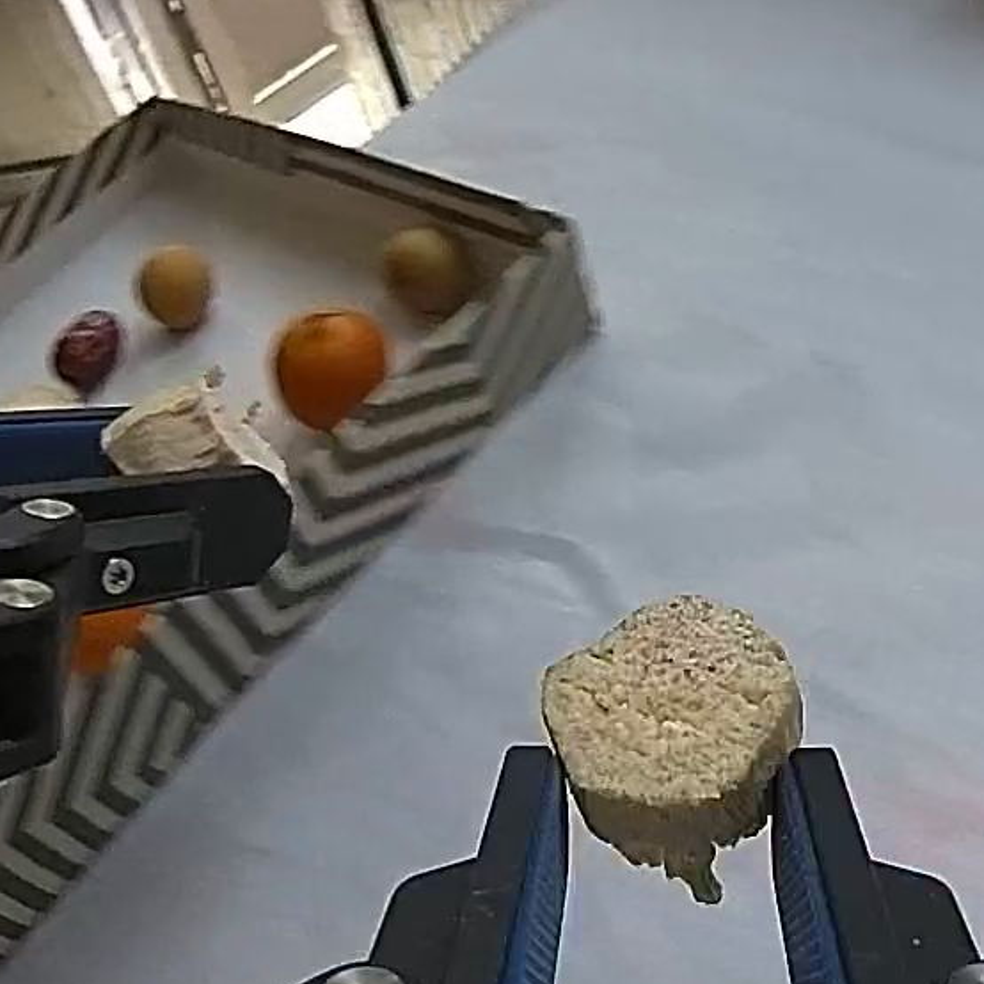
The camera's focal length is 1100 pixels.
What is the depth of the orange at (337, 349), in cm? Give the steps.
Real size ~ 3.1 cm
Endpoints: (284, 403), (370, 317)
Size in pixels = sqrt((370 - 284)**2 + (403 - 317)**2) = 122 px
Distance from the camera = focal length * real size / size in pixels = 1100 * 3.1 / 122 = 28.0 cm
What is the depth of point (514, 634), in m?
0.238
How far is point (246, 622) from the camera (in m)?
0.233
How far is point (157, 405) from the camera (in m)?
0.163
